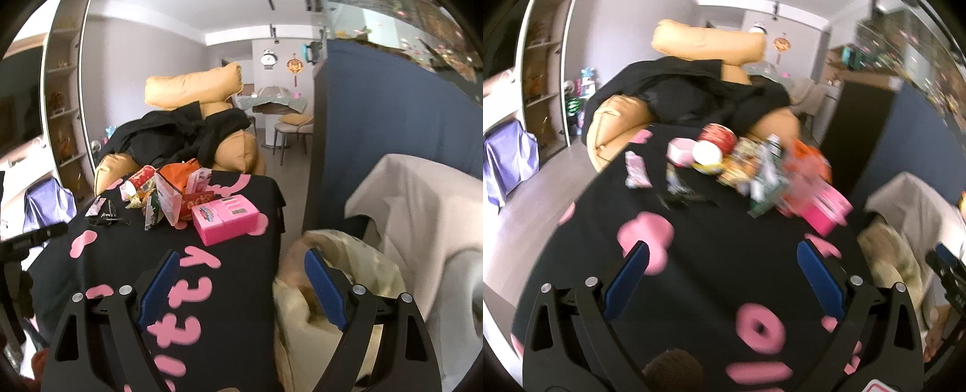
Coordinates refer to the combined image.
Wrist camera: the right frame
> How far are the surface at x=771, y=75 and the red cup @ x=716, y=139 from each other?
231.4 centimetres
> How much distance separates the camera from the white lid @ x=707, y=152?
31.8 centimetres
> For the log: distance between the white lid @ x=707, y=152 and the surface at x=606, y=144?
36.9 centimetres
